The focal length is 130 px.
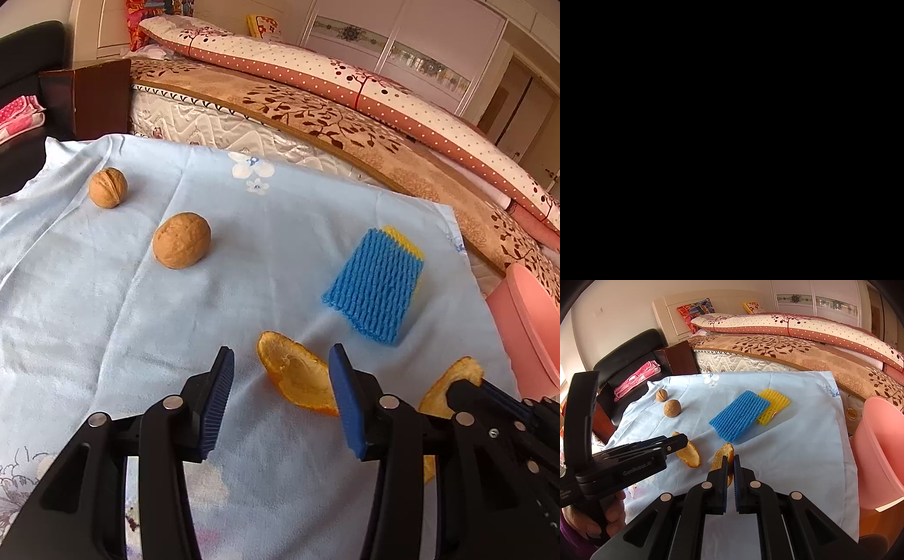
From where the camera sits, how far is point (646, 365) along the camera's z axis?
90.5cm

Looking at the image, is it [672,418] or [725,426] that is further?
[672,418]

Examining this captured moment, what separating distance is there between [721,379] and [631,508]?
326 mm

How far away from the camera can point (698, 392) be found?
11.93 inches

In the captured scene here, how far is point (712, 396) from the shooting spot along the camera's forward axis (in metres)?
0.281

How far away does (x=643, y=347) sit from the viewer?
882 mm

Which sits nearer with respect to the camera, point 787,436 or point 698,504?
point 698,504

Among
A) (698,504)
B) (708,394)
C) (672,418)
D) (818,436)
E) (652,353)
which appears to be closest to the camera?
(698,504)

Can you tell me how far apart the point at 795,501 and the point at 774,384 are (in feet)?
0.833

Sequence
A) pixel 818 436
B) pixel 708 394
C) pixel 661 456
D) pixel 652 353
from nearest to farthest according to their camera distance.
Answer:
pixel 661 456 → pixel 818 436 → pixel 708 394 → pixel 652 353

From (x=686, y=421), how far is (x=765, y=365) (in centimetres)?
41.2

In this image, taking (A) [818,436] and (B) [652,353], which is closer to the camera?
(A) [818,436]

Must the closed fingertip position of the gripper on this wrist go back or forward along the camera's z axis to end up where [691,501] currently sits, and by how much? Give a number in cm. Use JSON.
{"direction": "back", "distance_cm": 6.7}

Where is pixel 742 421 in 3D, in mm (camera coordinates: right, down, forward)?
(17, -6, 190)

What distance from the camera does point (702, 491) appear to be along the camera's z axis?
0.235ft

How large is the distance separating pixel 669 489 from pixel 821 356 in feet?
1.848

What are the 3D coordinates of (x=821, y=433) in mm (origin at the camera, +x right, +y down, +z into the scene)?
(135, 11, 163)

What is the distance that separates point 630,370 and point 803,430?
52.61 inches

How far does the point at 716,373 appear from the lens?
32.2 centimetres

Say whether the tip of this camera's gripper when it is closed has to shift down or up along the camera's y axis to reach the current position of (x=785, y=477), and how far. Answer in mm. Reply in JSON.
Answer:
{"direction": "down", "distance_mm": 24}

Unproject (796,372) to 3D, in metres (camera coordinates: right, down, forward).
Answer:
(0.159, -0.131, 0.276)

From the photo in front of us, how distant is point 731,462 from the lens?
11.0 cm

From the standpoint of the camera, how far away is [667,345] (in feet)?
3.510

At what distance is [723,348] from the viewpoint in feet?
1.921

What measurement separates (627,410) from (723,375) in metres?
0.296

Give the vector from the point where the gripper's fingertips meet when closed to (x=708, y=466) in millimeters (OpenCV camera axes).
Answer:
(-32, 18, 41)

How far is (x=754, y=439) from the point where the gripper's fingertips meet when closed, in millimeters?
63
